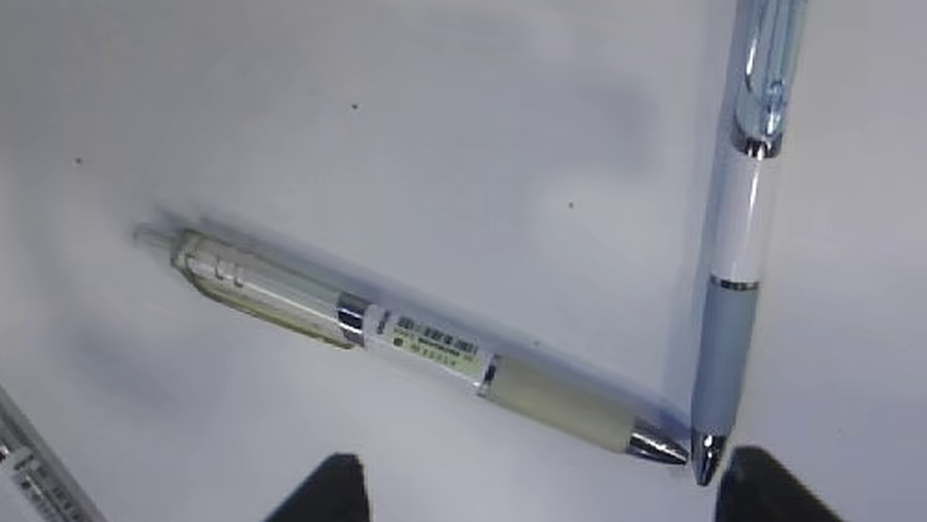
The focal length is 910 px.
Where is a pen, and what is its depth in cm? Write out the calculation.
Position in the image: (773, 28)
Edge pixels: (724, 175), (775, 183)
Size in pixels = sqrt((775 - 724)^2 + (183 - 175)^2) = 52 px
Actual size: about 1.2 cm
Distance = focal length * actual size / size in pixels = 910 * 1.2 / 52 = 21.0 cm
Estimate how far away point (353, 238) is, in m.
0.232
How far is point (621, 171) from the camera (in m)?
0.220
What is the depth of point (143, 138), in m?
0.230
